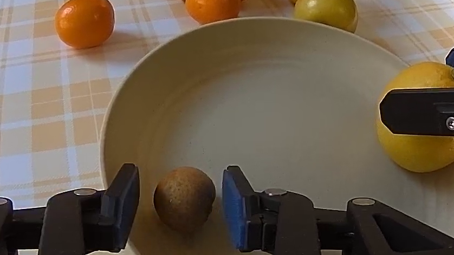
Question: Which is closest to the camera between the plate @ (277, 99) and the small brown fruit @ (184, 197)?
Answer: the small brown fruit

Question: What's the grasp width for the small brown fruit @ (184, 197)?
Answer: roughly 2.4 centimetres

